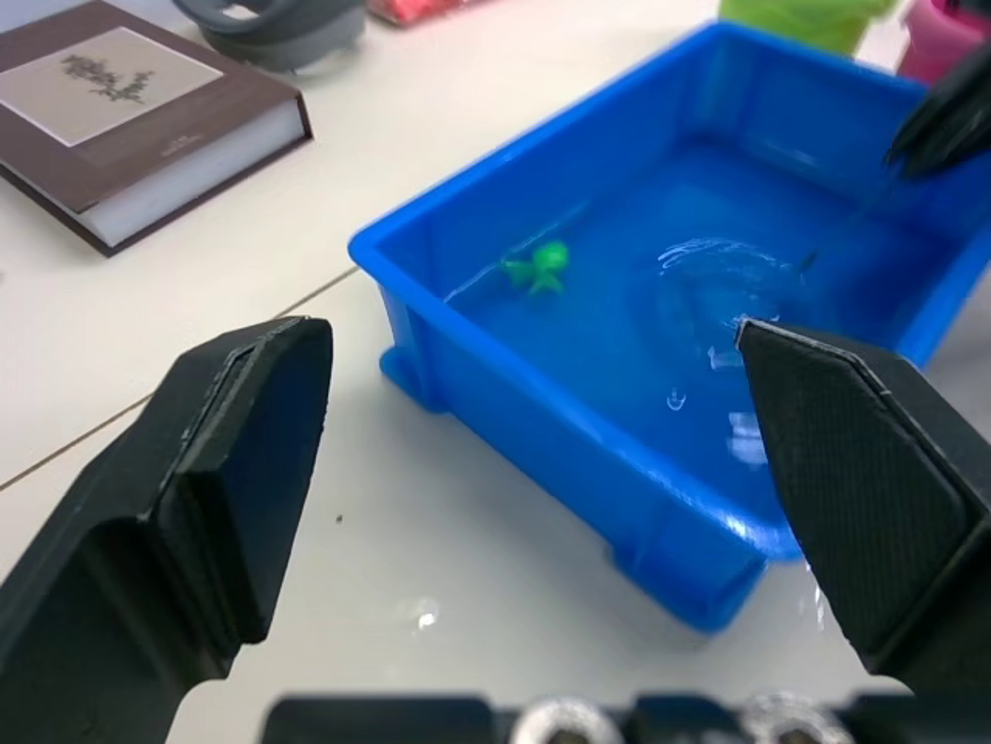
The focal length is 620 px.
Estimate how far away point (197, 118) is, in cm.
38.6
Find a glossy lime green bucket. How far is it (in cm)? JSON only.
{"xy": [827, 24], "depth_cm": 36.2}
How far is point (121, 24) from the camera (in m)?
0.47
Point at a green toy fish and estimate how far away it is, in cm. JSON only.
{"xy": [538, 272], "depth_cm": 30.8}
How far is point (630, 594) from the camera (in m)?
0.23
